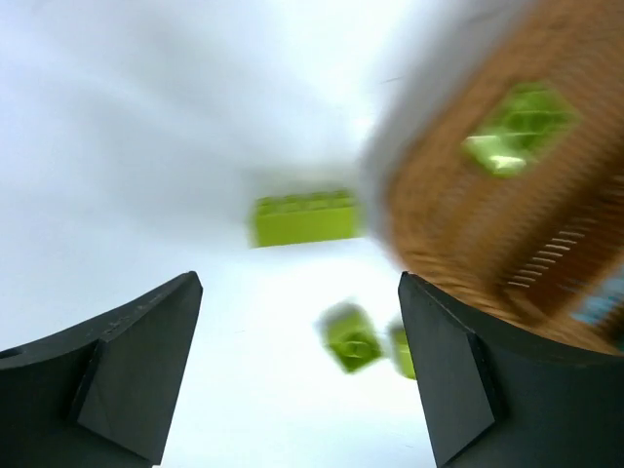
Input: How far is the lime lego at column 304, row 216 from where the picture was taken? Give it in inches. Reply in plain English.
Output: It's 8.5 inches away.
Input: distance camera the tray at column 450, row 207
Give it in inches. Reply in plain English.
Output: About 9.4 inches.
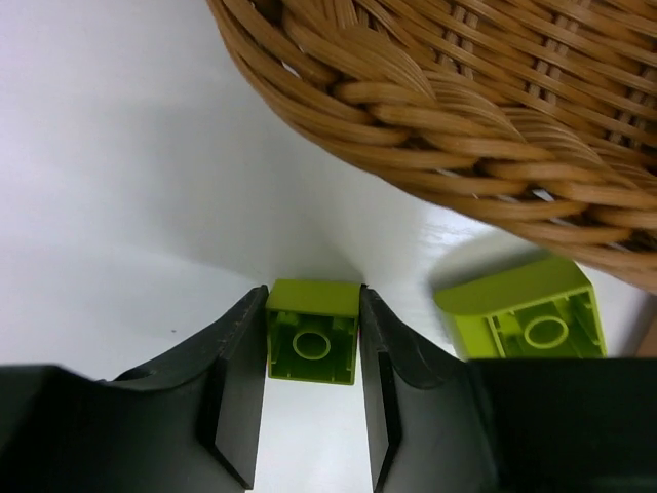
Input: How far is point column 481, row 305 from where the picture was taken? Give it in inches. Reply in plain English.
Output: It's 5.1 inches away.
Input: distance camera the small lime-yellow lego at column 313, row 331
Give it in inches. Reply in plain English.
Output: About 5.4 inches.
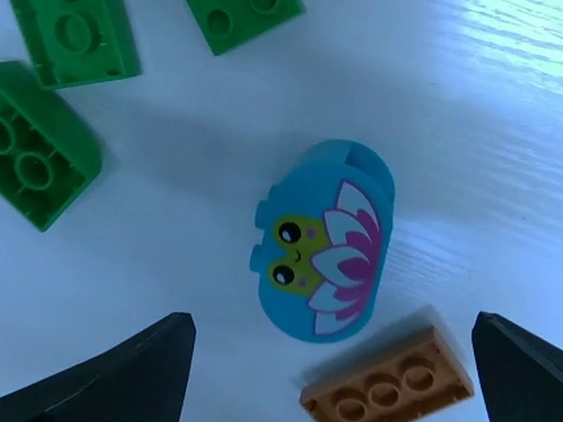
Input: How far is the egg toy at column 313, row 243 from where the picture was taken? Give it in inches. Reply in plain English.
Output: It's 6.3 inches away.
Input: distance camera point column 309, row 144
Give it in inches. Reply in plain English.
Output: About 7.1 inches.
